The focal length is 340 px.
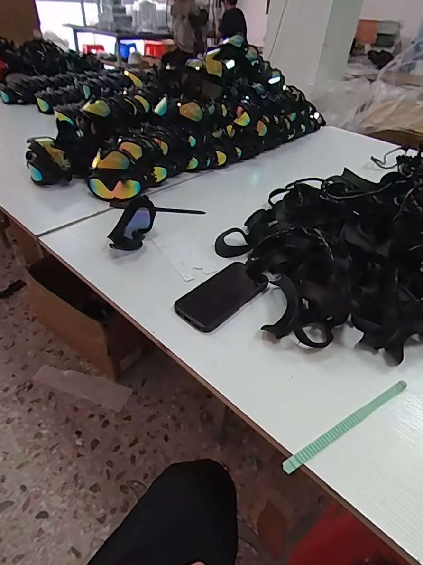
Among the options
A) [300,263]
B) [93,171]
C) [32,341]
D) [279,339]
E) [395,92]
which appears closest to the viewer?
[279,339]

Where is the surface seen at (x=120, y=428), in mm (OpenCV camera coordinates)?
(-310, 498, 1147)

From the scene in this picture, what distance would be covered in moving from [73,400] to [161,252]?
2.744ft

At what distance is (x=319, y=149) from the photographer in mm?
1157

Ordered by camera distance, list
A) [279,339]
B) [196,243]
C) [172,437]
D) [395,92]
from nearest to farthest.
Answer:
[279,339] → [196,243] → [172,437] → [395,92]

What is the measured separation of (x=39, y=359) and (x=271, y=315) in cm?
113.6

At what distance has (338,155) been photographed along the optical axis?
1.14 metres

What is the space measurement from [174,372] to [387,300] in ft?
3.08

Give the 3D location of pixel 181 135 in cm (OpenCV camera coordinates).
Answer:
(-7.7, -38.1, 86.9)

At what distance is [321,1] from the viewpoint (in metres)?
1.90

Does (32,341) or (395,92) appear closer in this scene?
(32,341)

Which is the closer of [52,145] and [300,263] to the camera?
[300,263]

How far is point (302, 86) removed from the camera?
6.686 feet

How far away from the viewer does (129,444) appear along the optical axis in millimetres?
1105

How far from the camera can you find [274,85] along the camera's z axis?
40.32 inches

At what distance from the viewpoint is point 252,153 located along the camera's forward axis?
102.4cm

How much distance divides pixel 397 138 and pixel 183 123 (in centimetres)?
139.4

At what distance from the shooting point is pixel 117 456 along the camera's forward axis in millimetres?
1073

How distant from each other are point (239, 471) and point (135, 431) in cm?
36.5

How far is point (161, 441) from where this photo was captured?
111.3cm

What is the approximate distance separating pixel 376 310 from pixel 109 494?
3.111 ft

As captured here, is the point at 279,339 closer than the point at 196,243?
Yes

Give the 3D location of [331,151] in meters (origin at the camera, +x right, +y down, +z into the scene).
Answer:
(0.411, -0.450, 1.153)
